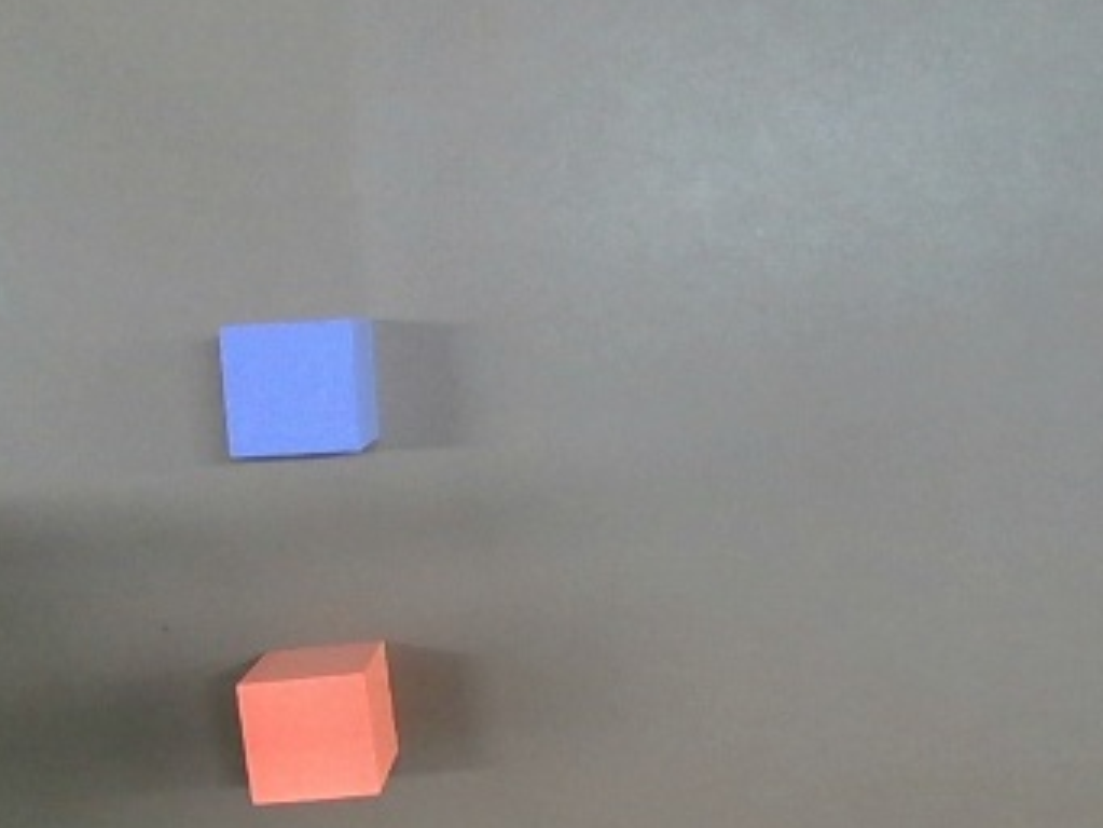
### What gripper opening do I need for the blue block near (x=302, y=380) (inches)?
Around 2.6 inches, I'd say.

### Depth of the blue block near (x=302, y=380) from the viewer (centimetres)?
56.8 centimetres from the camera.

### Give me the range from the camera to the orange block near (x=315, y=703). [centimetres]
Depth: 59.5 centimetres.

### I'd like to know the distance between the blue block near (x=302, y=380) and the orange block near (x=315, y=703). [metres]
Close to 0.154 metres.

